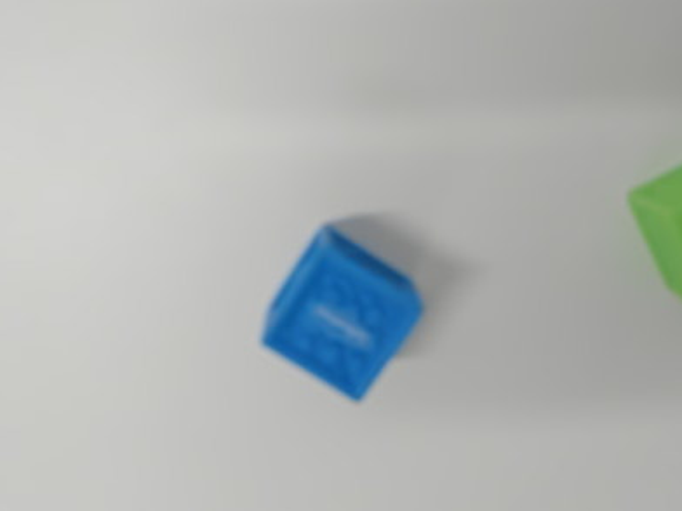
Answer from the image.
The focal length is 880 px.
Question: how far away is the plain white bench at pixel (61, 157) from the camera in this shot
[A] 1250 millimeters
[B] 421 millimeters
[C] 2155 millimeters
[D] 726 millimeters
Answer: B

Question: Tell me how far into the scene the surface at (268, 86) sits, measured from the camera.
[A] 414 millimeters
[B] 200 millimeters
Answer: A

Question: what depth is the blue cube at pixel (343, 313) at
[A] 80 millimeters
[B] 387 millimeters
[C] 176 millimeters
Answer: B

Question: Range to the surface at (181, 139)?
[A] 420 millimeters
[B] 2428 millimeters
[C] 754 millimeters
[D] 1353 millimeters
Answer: A

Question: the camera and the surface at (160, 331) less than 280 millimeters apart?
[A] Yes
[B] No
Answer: B

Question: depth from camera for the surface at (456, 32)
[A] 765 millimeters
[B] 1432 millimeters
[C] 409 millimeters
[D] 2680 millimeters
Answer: C

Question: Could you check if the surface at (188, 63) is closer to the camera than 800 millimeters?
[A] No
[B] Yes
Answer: B

